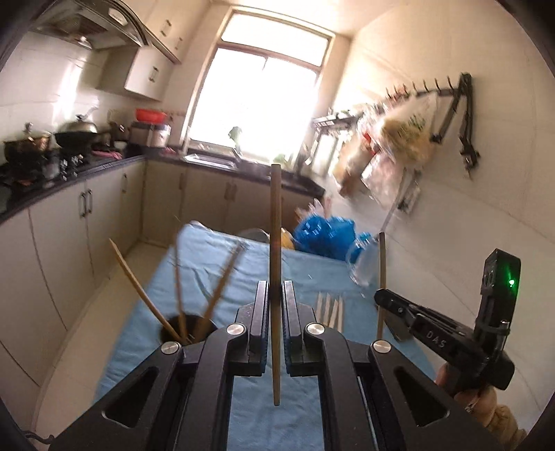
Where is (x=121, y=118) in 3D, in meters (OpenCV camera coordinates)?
(-1.389, -1.027, 1.346)

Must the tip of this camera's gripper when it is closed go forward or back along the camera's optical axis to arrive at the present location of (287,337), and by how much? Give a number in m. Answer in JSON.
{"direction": "back", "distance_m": 0.053}

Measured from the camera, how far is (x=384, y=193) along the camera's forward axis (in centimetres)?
83.8

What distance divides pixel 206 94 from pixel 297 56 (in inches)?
40.58

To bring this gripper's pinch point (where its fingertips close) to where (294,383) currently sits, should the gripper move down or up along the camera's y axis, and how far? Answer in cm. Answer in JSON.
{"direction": "down", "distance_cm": 21.8}

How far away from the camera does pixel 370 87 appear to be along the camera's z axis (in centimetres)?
112.7

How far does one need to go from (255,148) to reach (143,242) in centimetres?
138.4

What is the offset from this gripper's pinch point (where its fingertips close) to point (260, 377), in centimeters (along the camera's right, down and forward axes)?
(-2.4, 20.1, 15.5)

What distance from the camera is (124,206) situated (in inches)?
45.95

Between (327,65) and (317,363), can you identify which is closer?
(317,363)

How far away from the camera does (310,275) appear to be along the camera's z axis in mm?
643

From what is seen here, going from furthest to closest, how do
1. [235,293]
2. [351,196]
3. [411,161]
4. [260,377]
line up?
1. [351,196]
2. [411,161]
3. [235,293]
4. [260,377]

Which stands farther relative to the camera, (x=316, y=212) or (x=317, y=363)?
(x=316, y=212)

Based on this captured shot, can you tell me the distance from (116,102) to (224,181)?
126.5 cm

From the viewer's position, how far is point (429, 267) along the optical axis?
59.1cm

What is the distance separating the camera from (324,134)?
5.743ft

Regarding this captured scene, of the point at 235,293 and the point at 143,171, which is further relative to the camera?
the point at 143,171

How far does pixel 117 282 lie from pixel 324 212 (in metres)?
1.564

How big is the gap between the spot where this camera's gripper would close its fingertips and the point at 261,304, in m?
0.034

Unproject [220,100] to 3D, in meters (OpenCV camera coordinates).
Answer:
(-0.546, -1.314, 1.781)

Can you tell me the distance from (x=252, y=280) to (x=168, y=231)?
136.3 centimetres

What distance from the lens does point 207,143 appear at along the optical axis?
193.6cm

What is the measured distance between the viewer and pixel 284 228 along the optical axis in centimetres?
169.5

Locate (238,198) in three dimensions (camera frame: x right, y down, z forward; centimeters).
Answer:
(-27.6, -25.1, 157.2)

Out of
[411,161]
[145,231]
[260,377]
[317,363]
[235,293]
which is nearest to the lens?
[317,363]

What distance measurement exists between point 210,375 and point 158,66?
6.828 feet

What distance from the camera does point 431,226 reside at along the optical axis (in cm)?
61.9
